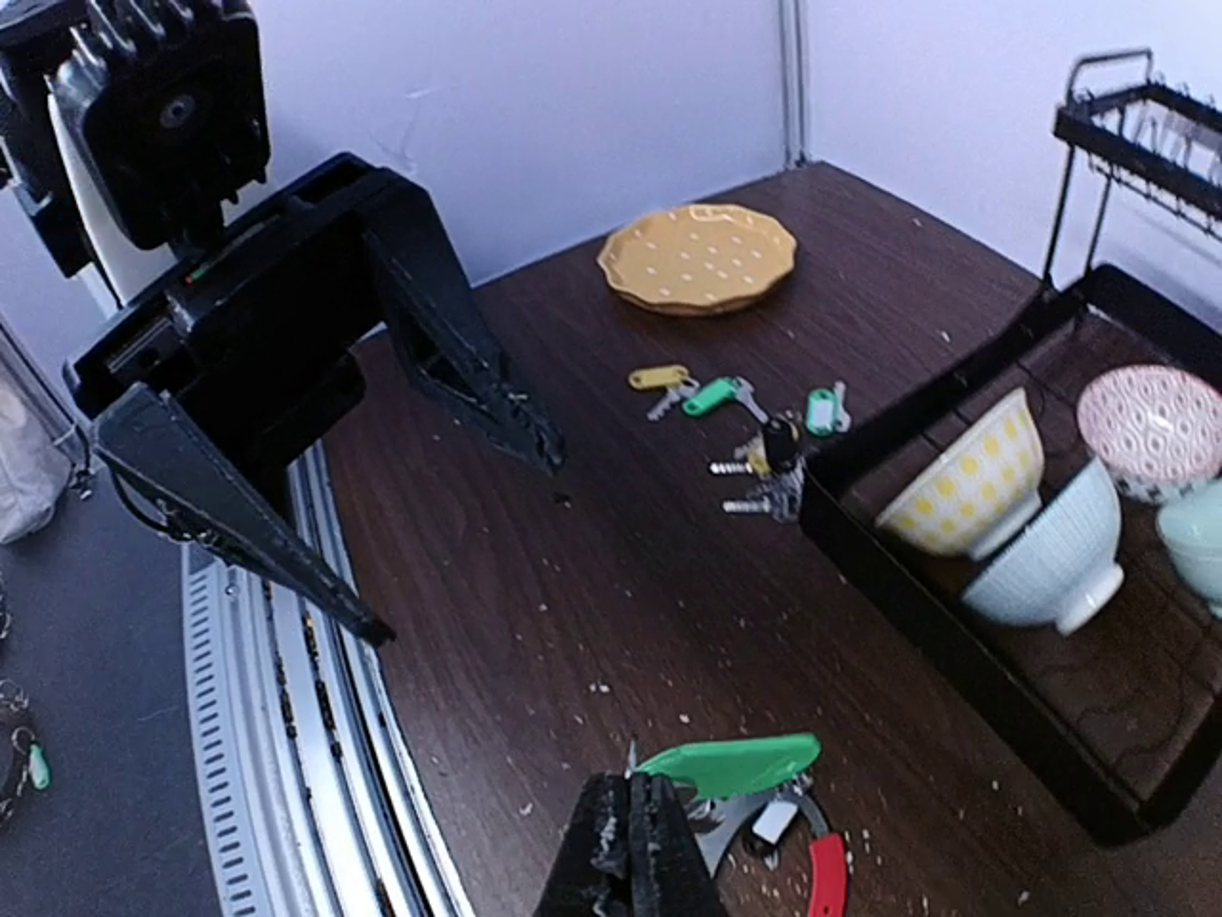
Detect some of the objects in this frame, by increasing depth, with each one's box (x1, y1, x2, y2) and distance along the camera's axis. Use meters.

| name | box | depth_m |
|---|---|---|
| light blue bowl | [962, 458, 1125, 636] | 0.262 |
| black dish rack | [800, 50, 1222, 846] | 0.269 |
| yellow polka dot bowl | [876, 388, 1044, 560] | 0.297 |
| pink patterned bowl | [1077, 365, 1222, 504] | 0.361 |
| key | [647, 380, 701, 422] | 0.518 |

